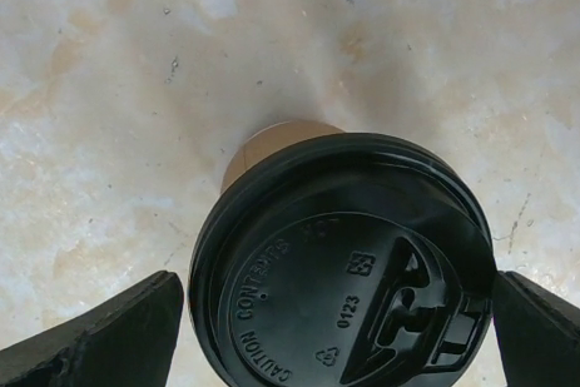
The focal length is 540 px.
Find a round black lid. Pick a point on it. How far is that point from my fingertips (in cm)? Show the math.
Where the fingertips would meet: at (334, 287), depth ≈ 14.9 cm
Round black lid: at (342, 276), depth ≈ 13.9 cm
Forward = object depth - fingertip depth = 13.9 - 14.9 = -1.0 cm
Right of the fingertips ≈ 0.2 cm
Down from the fingertips ≈ -0.4 cm
Total distance = √(forward² + right² + down²) = √((-1.0)² + 0.2² + (-0.4)²) = 1.1 cm
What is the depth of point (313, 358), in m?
0.15
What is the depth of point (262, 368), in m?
0.15
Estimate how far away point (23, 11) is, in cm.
19.8
